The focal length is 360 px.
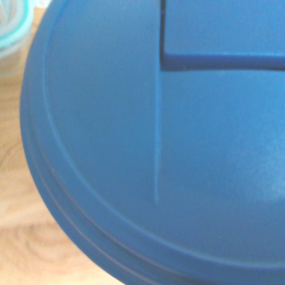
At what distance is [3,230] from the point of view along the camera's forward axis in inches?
11.86

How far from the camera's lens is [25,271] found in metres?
0.290

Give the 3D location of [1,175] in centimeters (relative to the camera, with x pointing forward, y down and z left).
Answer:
(32.0, 2.9, 12.6)

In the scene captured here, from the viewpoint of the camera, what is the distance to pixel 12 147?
13.03 inches

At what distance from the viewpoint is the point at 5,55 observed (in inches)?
12.70

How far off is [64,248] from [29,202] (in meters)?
0.050

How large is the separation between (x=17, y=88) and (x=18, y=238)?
147mm

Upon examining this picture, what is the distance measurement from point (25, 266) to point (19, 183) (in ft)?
0.230

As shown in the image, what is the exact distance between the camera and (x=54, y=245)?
29.9 centimetres

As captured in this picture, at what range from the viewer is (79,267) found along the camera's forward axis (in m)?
0.294

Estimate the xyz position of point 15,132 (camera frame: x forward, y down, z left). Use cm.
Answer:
(33.8, -1.0, 11.9)

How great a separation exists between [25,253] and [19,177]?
66 mm

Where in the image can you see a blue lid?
[183,148]

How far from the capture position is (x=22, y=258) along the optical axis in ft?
0.963

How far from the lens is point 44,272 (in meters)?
0.290
